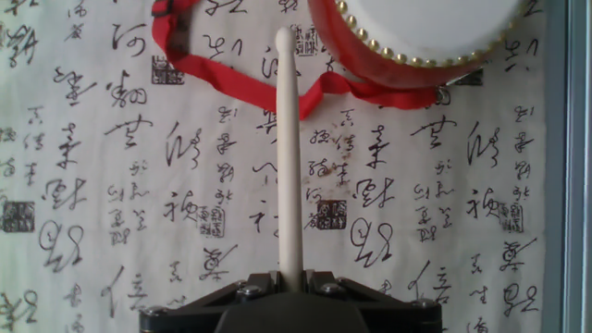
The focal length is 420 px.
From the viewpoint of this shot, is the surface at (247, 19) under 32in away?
yes
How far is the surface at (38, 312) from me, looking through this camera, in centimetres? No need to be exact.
roughly 41cm
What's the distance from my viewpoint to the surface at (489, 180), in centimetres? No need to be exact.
roughly 44cm
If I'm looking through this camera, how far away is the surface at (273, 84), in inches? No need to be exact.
roughly 17in
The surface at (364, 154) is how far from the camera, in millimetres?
roughly 433mm
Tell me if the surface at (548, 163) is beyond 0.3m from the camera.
yes
